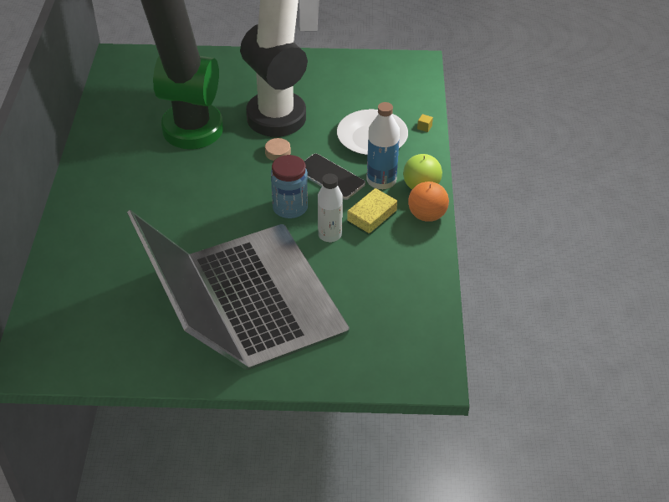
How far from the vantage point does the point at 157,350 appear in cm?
182.7

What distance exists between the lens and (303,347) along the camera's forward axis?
1.82 meters

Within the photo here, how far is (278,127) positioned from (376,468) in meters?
0.87

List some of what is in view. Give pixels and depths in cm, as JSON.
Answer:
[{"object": "sponge", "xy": [372, 212], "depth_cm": 203.1}, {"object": "bottle", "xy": [329, 209], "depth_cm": 195.5}]

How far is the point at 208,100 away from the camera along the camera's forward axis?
2152 millimetres

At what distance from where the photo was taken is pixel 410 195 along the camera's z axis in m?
2.04

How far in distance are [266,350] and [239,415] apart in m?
0.79

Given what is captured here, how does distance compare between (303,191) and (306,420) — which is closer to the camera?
(303,191)

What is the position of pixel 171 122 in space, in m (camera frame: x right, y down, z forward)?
(-0.363, -0.285, 2.226)

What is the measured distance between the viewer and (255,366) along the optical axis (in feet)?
5.90

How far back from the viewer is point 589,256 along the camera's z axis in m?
2.95

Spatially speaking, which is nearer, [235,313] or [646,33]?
[235,313]

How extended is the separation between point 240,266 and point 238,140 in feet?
1.30

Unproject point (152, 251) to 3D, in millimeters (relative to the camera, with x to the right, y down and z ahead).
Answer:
(-321, 1, 1771)

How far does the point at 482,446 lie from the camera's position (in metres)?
2.49

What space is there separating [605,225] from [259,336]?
155.3cm

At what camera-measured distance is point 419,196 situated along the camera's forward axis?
201.6 cm

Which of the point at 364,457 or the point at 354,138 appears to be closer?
the point at 354,138
